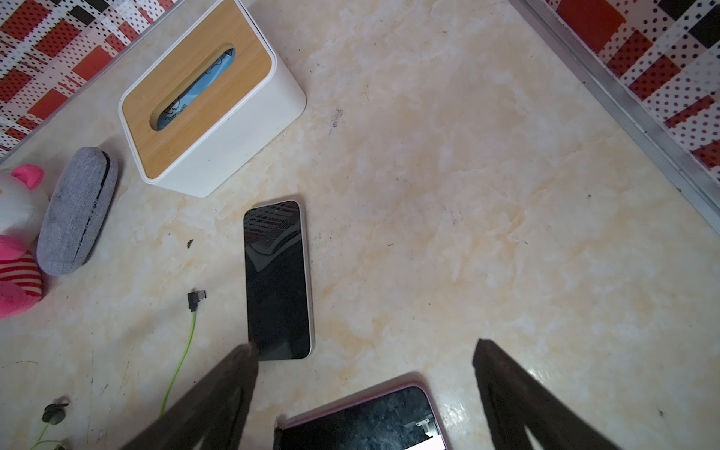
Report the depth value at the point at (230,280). 28.6 centimeters
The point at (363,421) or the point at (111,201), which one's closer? the point at (363,421)
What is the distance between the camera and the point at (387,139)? 26.6 centimeters
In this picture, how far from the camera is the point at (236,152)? 28.2 centimeters
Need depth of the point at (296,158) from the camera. 29.0 centimeters
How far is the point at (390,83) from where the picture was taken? 27.6 centimeters
